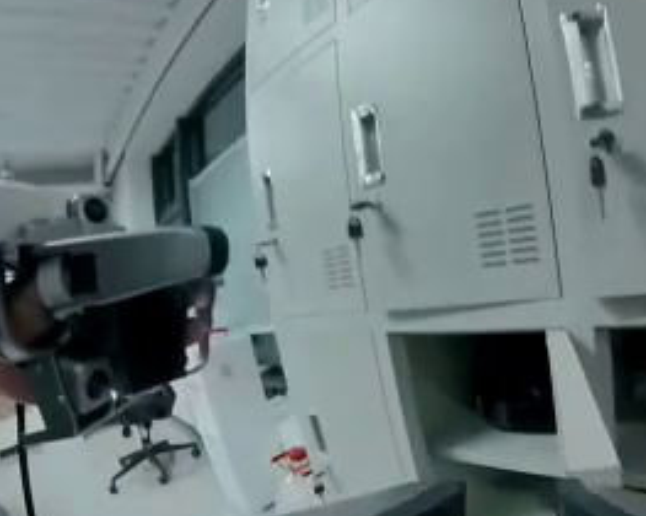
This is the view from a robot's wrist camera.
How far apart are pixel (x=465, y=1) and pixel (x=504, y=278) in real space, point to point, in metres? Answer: Approx. 0.322 m
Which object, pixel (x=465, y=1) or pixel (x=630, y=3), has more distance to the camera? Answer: Pixel (x=465, y=1)
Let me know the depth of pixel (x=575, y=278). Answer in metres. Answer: Approx. 0.289 m
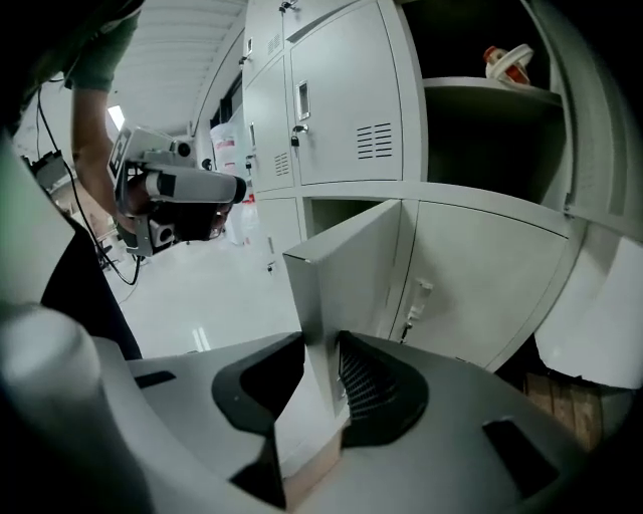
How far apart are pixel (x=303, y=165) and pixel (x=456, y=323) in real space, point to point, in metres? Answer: Approx. 0.503 m
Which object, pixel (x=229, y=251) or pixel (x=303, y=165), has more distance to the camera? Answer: Pixel (x=229, y=251)
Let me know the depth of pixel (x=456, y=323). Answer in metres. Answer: Approx. 0.227 m
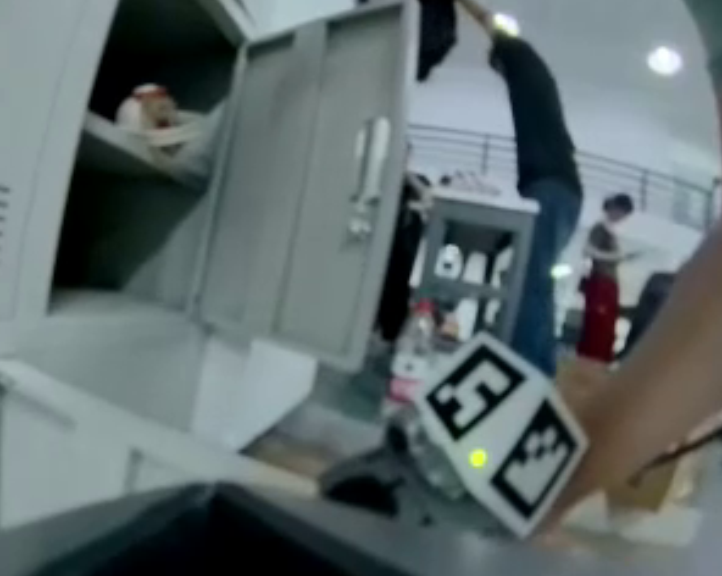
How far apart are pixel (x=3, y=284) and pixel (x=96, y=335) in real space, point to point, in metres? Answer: Approx. 0.119 m
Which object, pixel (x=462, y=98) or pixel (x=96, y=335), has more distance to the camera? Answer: Pixel (x=462, y=98)
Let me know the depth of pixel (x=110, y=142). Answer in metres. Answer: Approx. 0.323 m
